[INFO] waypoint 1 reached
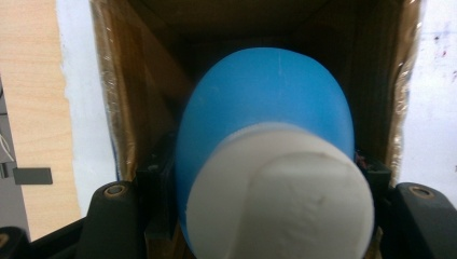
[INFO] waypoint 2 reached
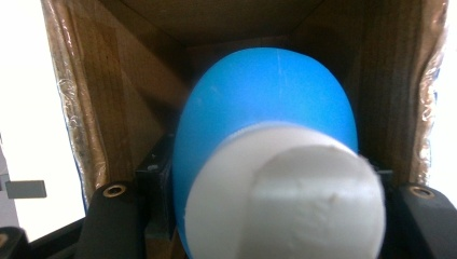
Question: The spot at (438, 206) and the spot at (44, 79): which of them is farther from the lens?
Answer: spot at (44, 79)

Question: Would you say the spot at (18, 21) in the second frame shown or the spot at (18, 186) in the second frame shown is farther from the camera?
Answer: spot at (18, 186) in the second frame shown

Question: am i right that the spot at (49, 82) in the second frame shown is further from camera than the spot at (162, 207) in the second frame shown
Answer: Yep.

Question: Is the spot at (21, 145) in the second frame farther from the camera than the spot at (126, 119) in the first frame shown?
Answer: Yep.

